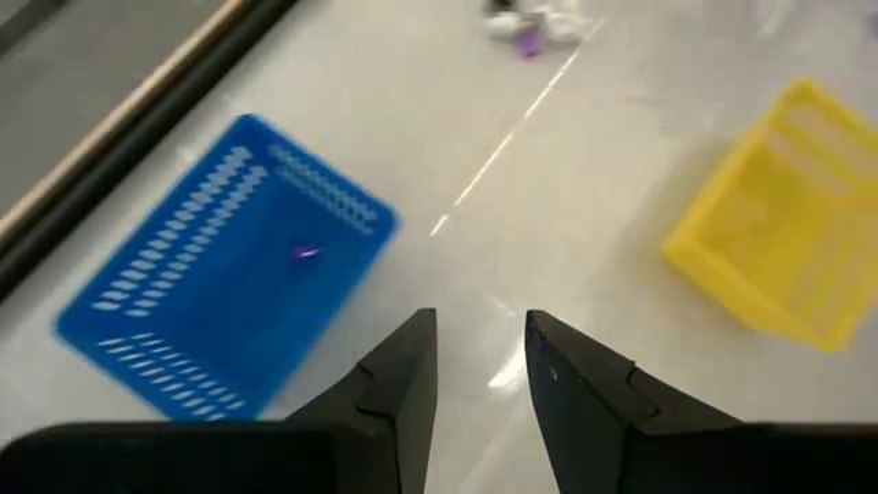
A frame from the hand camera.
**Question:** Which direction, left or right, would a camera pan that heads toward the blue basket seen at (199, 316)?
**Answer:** Left

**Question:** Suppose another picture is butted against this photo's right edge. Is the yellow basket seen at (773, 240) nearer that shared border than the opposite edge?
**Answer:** Yes

